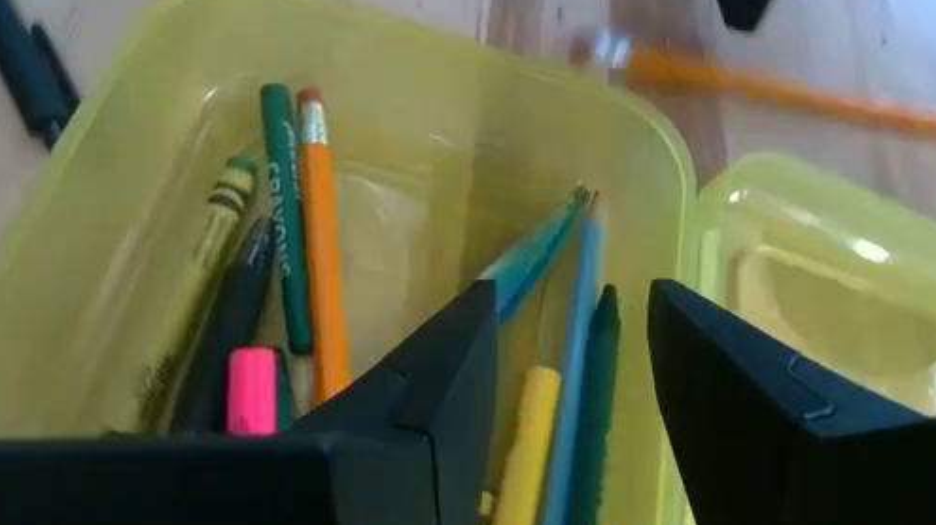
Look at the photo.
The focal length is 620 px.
I need to move sideways to line up with the black pen at pixel (27,63), and the move is 14cm left.
Centering the claw on the orange pencil at pixel (653,67) means moving it 4cm right and 2cm up.
To be level with the orange pencil at pixel (653,67), the gripper must still advance 13cm.
The black pen at pixel (27,63) appears at a camera distance of 16cm.
